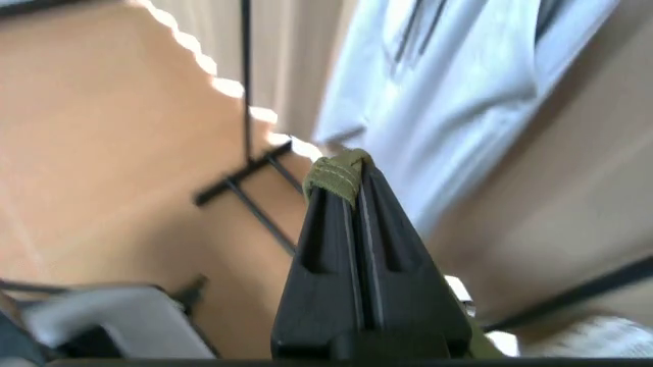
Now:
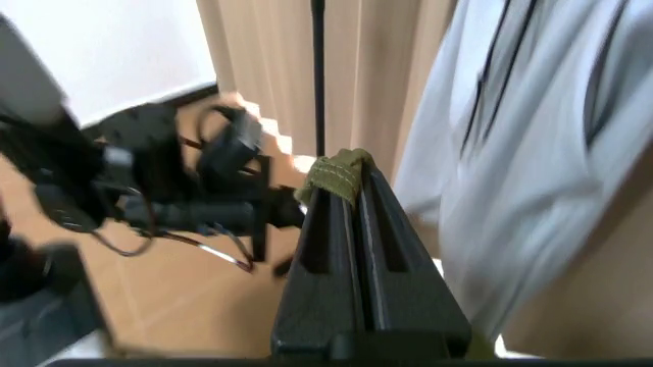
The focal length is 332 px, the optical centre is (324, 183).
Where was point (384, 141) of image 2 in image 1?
[314, 65]
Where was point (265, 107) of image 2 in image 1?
[181, 16]
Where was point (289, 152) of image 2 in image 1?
[212, 73]
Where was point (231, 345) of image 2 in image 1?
[147, 276]
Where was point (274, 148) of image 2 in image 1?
[193, 64]
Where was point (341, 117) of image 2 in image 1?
[269, 34]
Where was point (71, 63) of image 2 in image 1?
out of view
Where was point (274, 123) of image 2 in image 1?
[194, 40]
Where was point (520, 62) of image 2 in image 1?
out of view
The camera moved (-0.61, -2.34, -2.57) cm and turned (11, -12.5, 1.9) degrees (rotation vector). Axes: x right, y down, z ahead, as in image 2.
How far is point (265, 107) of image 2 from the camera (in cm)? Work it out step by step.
In image 1: (181, 16)
Lens distortion: small
With the camera's turn undone = (181, 16) rotated by (-11, 12.5, -1.9) degrees = (264, 101)
Shift in y = 101 - 107 = -6 px, too small to triangulate
Estimated depth ≈ 130.3 cm
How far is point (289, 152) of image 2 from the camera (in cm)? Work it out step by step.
In image 1: (212, 73)
Lens distortion: small
With the camera's turn undone = (212, 73) rotated by (-11, 12.5, -1.9) degrees = (289, 146)
Shift in y = 146 - 152 = -6 px, too small to triangulate
Estimated depth ≈ 134.5 cm
